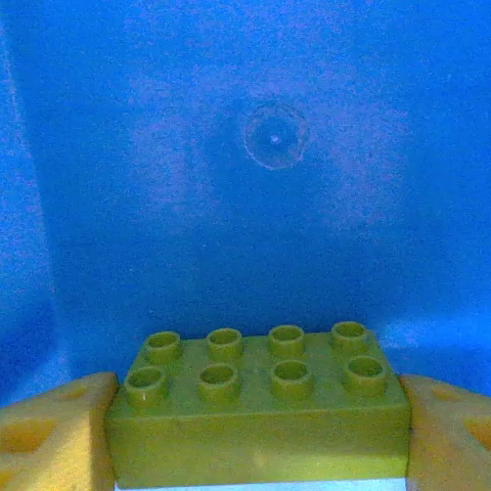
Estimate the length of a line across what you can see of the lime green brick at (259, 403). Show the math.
Physical size ≈ 6.2 cm
Endpoints: (110, 410), (406, 398)
Size in pixels = √((406 - 110)² + (410 - 398)²) = 296 px
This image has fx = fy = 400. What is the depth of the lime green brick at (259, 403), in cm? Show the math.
Depth = focal length · physical size / size in pixels = 400 · 6.2 / 296 = 8.4 cm
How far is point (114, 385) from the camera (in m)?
0.089
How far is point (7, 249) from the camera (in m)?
0.093
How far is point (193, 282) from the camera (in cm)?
11.0
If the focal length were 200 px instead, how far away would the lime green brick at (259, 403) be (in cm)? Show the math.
Depth = focal length · physical size / size in pixels = 200 · 6.2 / 296 = 4.2 cm
